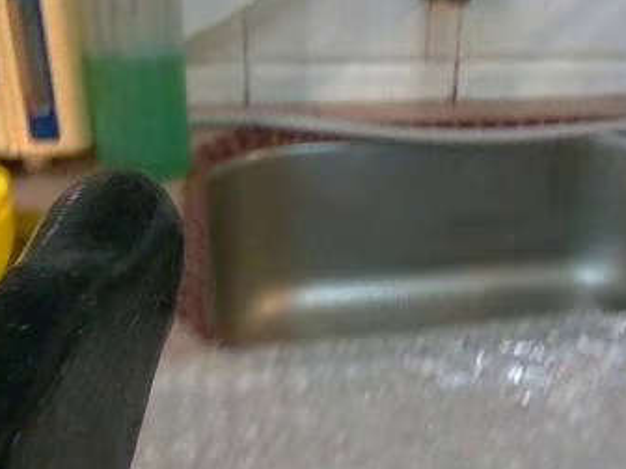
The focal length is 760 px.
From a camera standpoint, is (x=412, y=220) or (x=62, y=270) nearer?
(x=62, y=270)

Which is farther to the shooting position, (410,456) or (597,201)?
(597,201)

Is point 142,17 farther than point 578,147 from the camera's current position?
No

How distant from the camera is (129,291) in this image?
0.08 m

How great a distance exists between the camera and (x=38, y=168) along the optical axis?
49.0 centimetres

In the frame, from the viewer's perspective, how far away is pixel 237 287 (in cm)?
56.4

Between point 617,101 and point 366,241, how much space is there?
0.28 metres

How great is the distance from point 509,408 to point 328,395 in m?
0.06

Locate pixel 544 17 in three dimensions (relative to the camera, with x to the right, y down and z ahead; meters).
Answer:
(0.210, -0.197, 0.652)

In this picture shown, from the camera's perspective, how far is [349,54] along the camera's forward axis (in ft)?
2.12

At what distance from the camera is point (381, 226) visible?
0.62 meters

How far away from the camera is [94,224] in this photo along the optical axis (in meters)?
0.08

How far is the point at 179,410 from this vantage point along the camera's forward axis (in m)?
0.26

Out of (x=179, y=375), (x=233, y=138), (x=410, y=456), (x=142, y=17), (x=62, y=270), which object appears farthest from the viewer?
(x=233, y=138)

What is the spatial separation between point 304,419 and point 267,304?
13.89 inches

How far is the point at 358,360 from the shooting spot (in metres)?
0.27

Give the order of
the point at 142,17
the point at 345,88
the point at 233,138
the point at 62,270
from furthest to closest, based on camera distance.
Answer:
the point at 345,88 > the point at 233,138 > the point at 142,17 > the point at 62,270

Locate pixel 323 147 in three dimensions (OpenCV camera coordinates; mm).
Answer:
(8, -69, 587)

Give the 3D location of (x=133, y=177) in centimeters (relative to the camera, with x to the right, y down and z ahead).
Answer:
(-2.2, -0.7, 9.4)

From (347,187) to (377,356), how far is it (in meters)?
0.34

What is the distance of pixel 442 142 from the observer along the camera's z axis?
0.59m

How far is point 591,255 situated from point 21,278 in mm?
628

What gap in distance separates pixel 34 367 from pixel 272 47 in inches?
23.41
